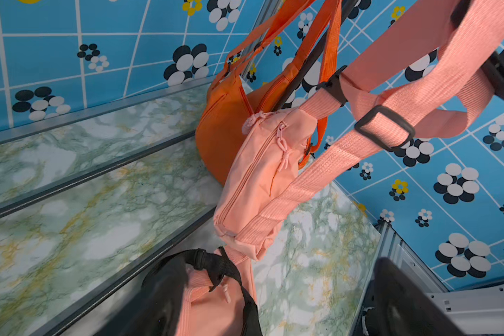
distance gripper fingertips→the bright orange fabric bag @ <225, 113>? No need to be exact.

44 cm.

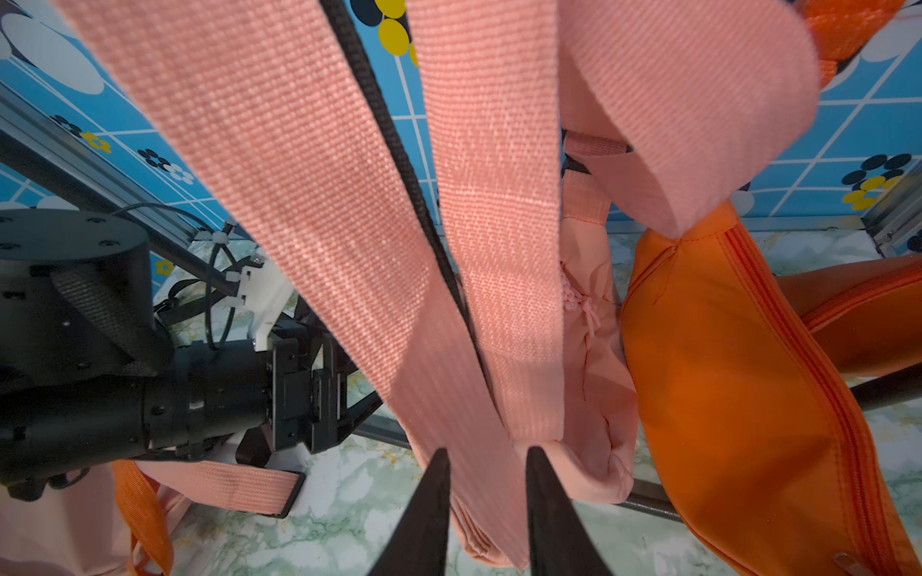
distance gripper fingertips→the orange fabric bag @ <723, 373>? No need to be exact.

24 cm.

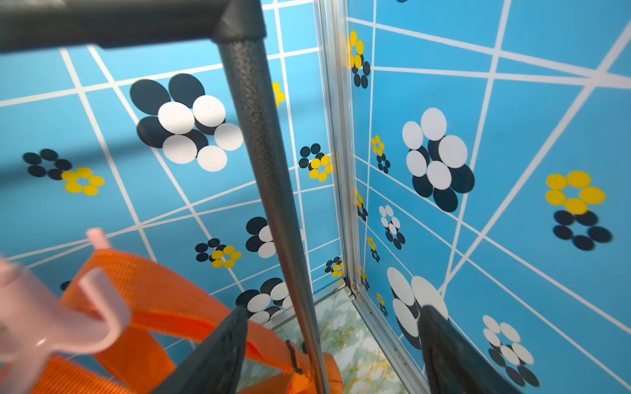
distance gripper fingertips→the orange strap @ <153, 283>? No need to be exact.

9 cm.

